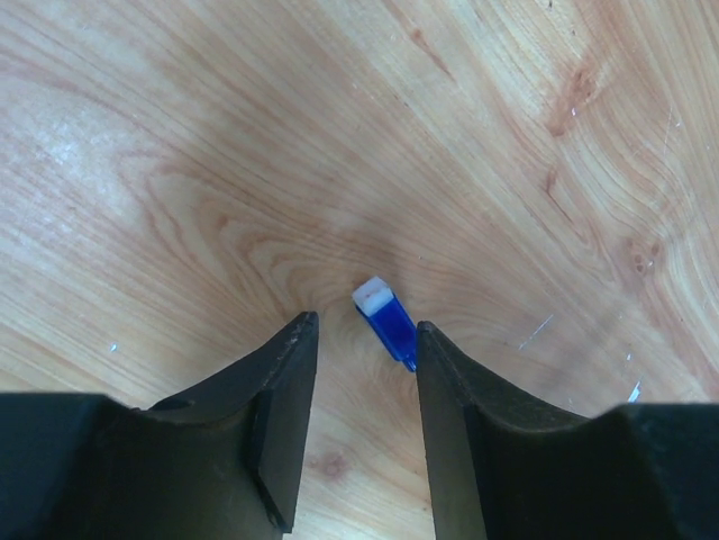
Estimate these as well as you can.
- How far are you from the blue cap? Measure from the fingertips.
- 1.0 cm
